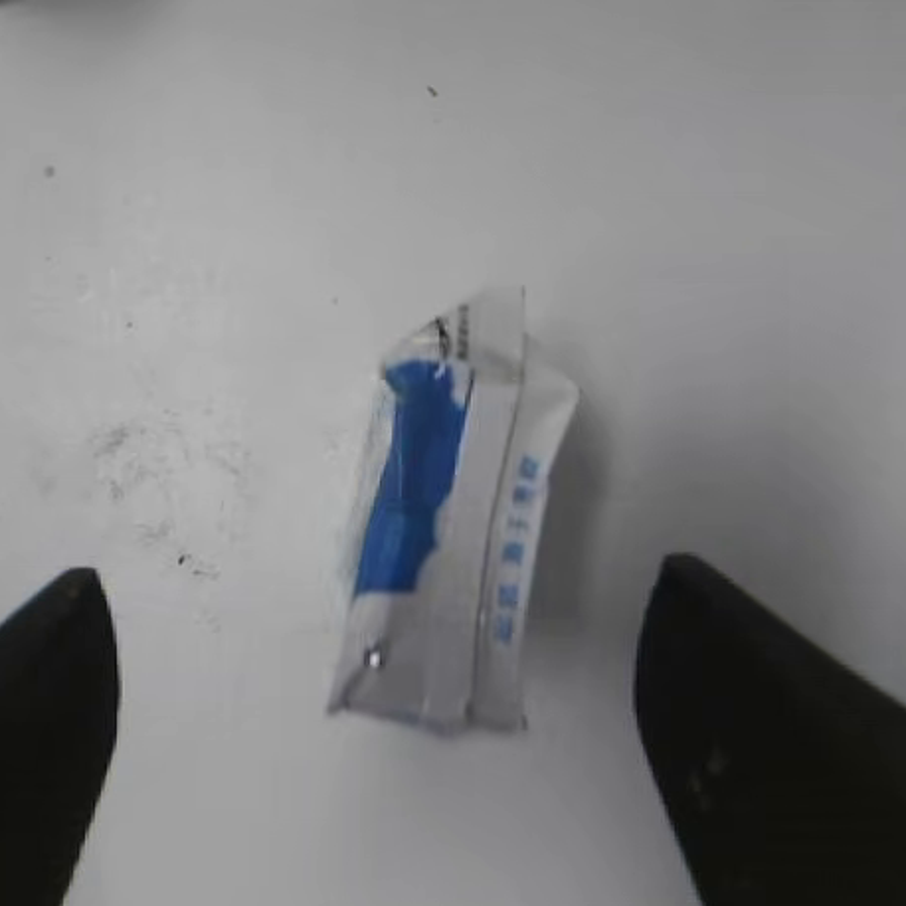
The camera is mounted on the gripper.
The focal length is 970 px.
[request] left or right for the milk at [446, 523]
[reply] right
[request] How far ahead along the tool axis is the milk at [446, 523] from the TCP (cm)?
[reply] 4 cm
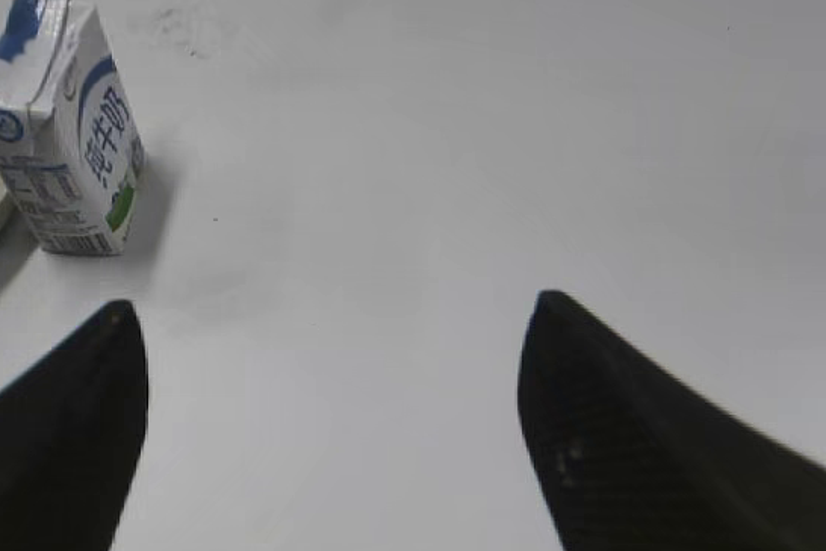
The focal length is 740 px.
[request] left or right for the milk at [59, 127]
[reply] left
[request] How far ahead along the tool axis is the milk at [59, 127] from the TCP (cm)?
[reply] 15 cm
